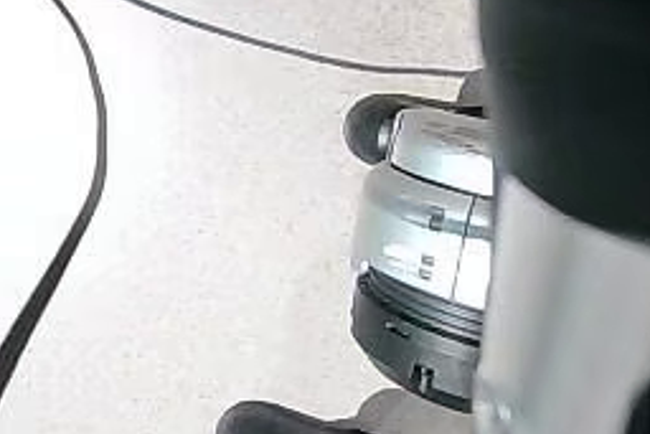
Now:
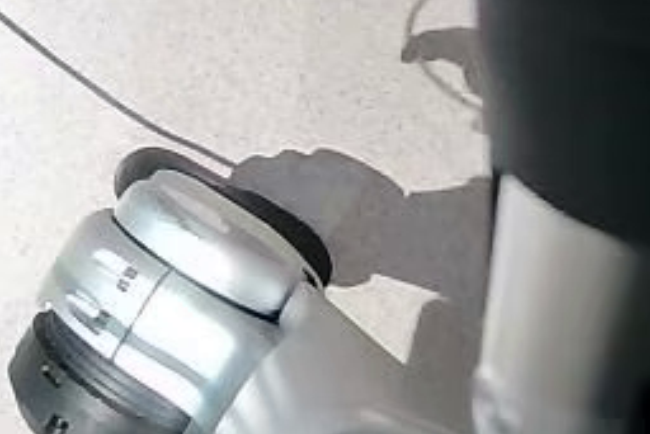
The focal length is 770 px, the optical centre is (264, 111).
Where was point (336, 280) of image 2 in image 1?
hidden
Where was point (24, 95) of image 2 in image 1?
[235, 88]
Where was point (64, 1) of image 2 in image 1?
out of view
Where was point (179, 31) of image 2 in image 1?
out of view
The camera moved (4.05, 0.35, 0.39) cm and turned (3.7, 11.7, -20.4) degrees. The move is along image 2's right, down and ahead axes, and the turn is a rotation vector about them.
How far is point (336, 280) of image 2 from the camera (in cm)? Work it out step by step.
Same point in image 1: hidden, so can't triangulate
Estimated depth ≈ 64.2 cm
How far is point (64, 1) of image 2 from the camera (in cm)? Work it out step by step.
Same point in image 1: out of view, so can't triangulate
Estimated depth ≈ 61.0 cm
